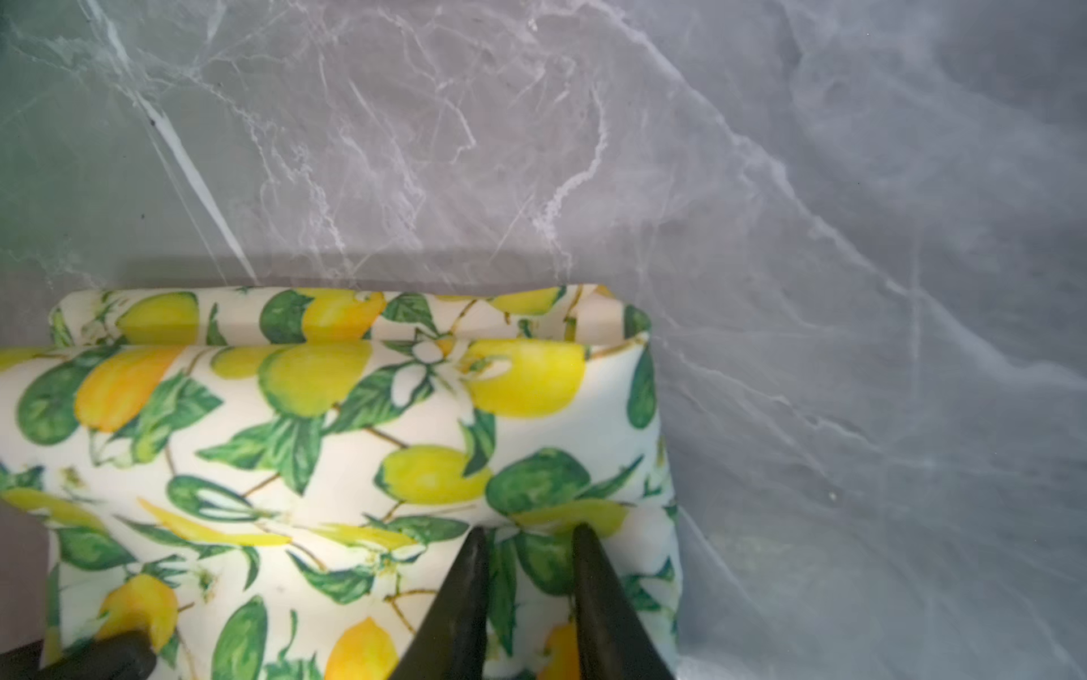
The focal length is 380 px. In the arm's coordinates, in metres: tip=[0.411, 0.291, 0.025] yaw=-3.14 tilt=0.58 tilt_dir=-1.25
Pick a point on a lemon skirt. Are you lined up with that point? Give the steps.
Lemon skirt: pixel (262, 449)
Where the gripper would land: (533, 549)
Error right in the image: about -0.056 m
Error up in the image: about 0.025 m
Image right, in the arm's axes = (cos(yaw), sin(yaw)) = (cos(-3.14), sin(-3.14)) = (-1.000, -0.002)
Image up, in the arm's axes = (-sin(yaw), cos(yaw)) = (0.002, -1.000)
Move = error right * image right + error up * image up = -0.056 * (-1.000, -0.002) + 0.025 * (0.002, -1.000) = (0.056, -0.025) m
Target = tip + move = (0.411, 0.291) + (0.056, -0.025) = (0.467, 0.266) m
Distance to move = sqrt(0.056^2 + (-0.025)^2) = 0.061 m
Lined up (within 0.02 m)? 0.061 >= 0.02, so no
